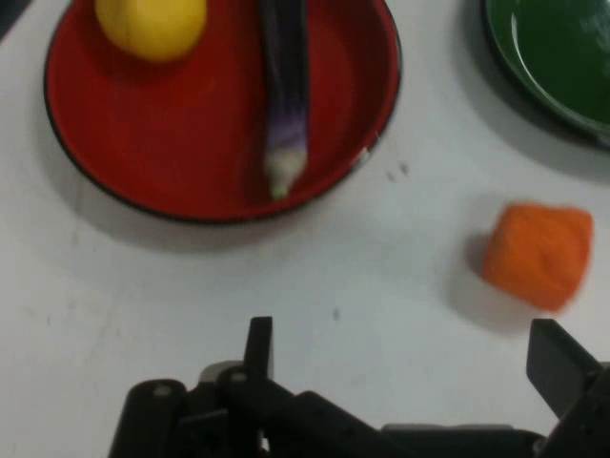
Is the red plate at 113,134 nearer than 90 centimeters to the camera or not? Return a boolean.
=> True
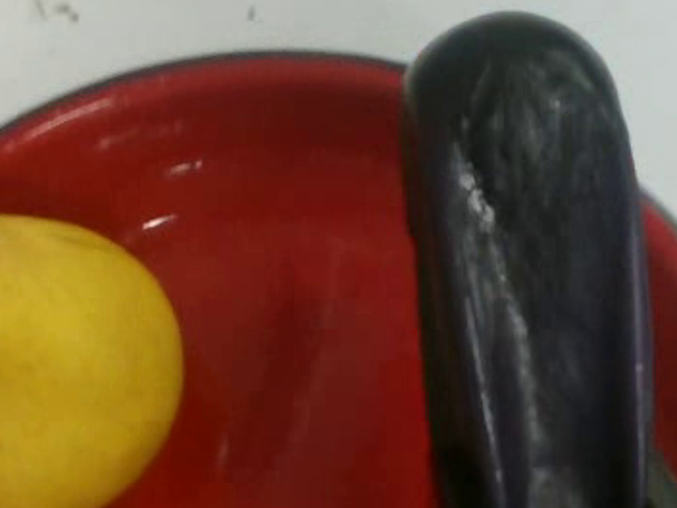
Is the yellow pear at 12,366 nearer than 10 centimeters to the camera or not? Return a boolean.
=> False
